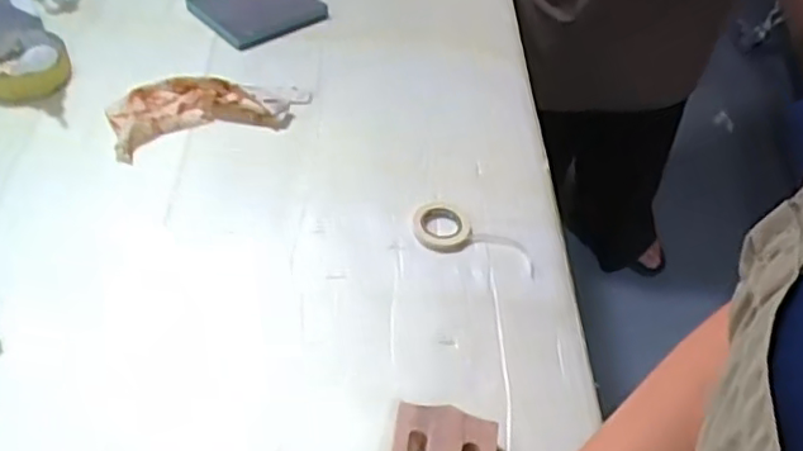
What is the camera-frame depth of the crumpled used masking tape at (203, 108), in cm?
68.5
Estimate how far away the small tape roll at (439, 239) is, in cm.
61.3
